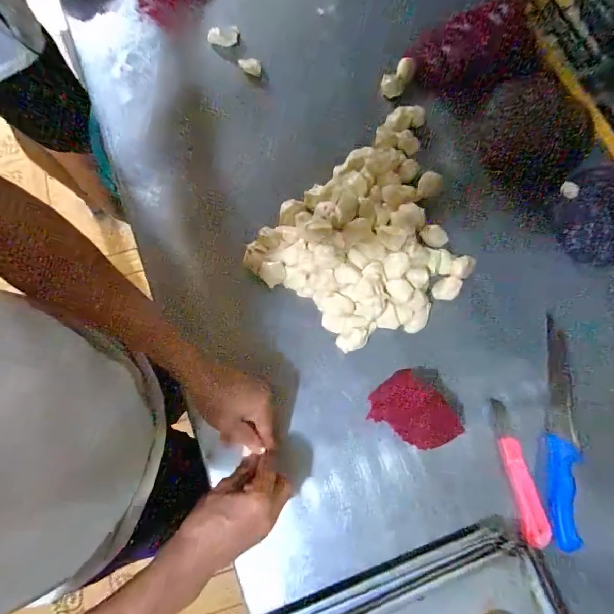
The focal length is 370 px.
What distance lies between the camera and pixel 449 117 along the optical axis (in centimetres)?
61.8

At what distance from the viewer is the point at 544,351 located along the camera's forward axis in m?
0.549

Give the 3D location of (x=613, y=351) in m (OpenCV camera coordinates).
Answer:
(0.456, 0.066, 0.547)

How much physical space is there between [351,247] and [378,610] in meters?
0.460

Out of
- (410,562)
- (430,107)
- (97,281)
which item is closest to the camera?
(97,281)

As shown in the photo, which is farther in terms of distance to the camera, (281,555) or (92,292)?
(281,555)

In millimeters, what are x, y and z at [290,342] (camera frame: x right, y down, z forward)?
(-27, 59, 603)

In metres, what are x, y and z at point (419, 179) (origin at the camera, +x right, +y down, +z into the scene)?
(0.187, -0.212, 0.611)

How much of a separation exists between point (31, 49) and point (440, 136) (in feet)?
2.389

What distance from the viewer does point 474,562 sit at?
1.434 ft

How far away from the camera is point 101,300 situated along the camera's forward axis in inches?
16.18

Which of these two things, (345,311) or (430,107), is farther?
(430,107)

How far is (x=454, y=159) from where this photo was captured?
0.603 meters

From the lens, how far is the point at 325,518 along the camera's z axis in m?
0.493

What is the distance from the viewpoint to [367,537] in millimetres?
478

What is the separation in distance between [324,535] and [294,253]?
1.282ft

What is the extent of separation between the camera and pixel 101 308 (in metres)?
0.411

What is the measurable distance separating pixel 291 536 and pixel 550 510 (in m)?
0.344

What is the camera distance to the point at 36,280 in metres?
0.377

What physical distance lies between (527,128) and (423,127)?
0.159 m

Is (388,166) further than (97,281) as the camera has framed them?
Yes

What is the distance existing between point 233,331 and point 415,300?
0.864 feet

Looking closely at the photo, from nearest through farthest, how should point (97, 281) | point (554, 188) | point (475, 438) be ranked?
point (97, 281) < point (475, 438) < point (554, 188)
